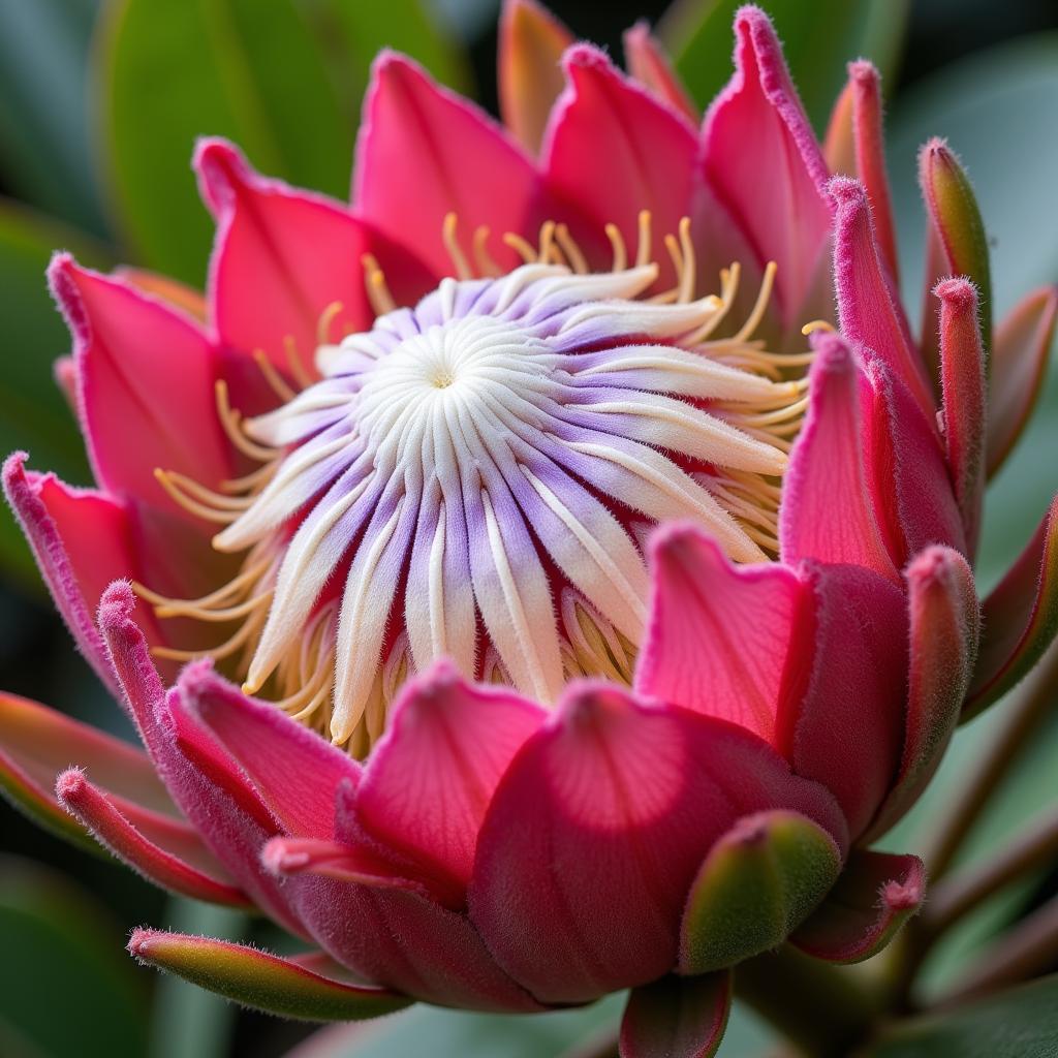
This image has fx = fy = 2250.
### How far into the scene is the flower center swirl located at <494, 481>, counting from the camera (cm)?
29.7 centimetres

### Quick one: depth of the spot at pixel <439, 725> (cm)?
25.0 centimetres

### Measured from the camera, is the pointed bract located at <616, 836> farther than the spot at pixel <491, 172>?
no

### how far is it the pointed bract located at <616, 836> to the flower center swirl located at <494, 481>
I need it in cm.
5.7 centimetres

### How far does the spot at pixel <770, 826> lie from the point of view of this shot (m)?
0.256 metres

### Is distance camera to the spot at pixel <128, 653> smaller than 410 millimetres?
yes

